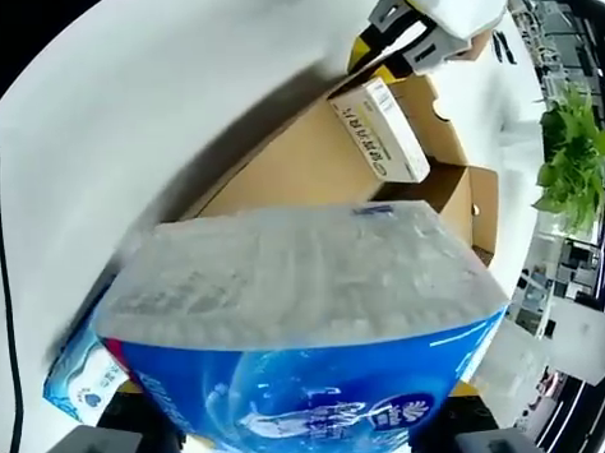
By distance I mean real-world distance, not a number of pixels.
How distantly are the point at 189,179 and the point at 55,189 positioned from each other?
0.13 meters

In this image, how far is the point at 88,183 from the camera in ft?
0.57

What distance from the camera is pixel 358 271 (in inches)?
2.24

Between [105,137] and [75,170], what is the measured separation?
0.126 ft

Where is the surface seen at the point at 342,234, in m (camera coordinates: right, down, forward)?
(0.010, 0.002, 0.070)

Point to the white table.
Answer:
[114, 109]

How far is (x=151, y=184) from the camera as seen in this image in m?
0.20

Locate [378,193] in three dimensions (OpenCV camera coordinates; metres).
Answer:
(0.093, -0.041, 0.321)

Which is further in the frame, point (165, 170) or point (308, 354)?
point (165, 170)

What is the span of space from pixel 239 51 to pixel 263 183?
14.0 centimetres

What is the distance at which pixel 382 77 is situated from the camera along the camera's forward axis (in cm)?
22.7

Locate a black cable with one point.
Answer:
(3, 262)

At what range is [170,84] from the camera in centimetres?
19.8

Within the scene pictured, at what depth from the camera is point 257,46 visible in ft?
0.76

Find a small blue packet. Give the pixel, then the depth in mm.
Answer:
(82, 383), 125 mm

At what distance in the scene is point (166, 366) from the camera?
43 mm

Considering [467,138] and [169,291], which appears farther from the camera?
[467,138]

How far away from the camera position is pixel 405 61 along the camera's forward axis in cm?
20.5

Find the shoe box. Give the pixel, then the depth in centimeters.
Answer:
(292,166), 26.4 centimeters

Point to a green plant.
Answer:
(573, 160)

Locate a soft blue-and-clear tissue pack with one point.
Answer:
[299,326]

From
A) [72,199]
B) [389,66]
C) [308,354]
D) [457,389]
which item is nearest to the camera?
[308,354]

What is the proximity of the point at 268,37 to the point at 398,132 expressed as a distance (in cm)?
16.7
